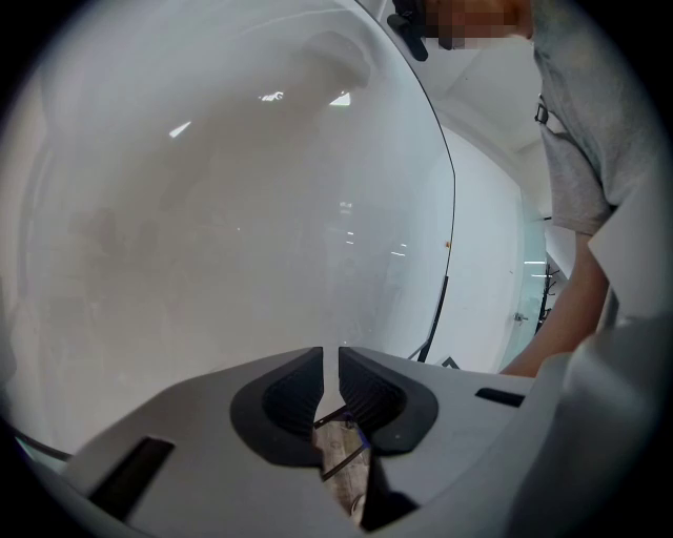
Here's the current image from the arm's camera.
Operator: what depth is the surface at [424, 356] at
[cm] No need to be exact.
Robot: Approximately 70 centimeters.
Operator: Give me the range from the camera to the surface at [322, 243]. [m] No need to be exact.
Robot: Looks like 0.19 meters.
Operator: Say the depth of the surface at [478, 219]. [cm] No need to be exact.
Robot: Somewhere near 99 centimeters.
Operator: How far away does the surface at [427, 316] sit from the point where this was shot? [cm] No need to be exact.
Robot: The depth is 56 centimeters.
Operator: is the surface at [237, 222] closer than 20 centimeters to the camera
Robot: Yes
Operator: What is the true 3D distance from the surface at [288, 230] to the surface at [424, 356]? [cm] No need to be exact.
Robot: Approximately 89 centimeters.
